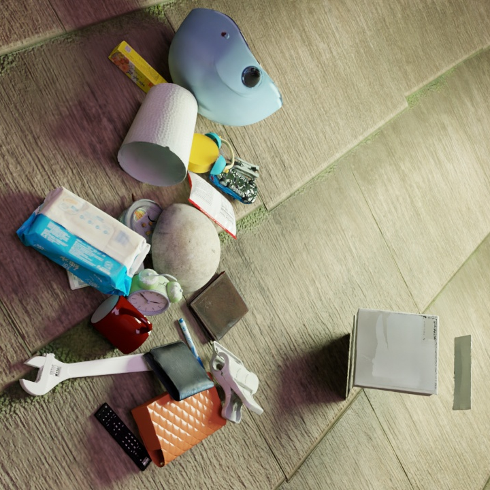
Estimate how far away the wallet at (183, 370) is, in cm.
113.2
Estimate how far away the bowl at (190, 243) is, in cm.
118.0
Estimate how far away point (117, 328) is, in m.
1.044
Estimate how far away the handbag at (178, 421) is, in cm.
113.3
